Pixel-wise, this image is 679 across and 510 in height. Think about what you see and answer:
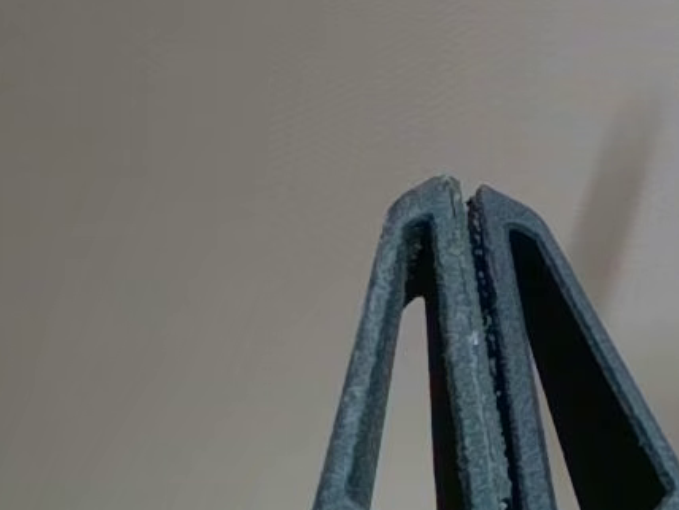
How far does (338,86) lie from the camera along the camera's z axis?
48.3 cm

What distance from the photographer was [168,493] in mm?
667

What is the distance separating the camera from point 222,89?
481 mm

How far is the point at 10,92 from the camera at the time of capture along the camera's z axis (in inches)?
18.70

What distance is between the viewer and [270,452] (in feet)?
2.125

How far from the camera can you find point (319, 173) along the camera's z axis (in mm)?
513

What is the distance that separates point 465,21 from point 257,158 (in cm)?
12.0

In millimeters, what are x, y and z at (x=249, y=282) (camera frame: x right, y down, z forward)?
(-47, 15, 557)

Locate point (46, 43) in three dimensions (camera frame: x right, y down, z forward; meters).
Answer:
(-0.129, -0.093, 0.460)

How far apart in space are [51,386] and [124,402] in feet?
0.140

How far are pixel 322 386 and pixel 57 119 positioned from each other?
0.738 ft

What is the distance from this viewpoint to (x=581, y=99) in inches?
19.48

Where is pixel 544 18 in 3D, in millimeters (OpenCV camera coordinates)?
(94, -107, 466)

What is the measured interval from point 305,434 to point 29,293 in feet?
0.625

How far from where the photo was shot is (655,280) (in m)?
0.575

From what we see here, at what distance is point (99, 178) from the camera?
1.669 ft
